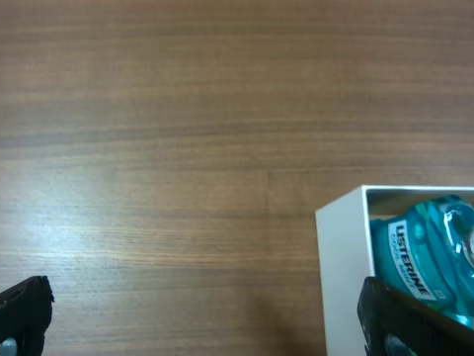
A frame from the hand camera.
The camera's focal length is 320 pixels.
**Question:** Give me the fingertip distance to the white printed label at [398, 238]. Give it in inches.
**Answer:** The white printed label at [398, 238] is 7.6 inches away.

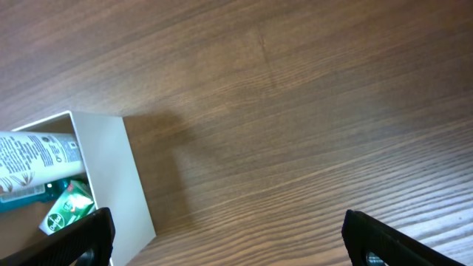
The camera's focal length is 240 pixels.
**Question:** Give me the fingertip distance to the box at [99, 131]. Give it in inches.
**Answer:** The box at [99, 131] is 10.4 inches away.

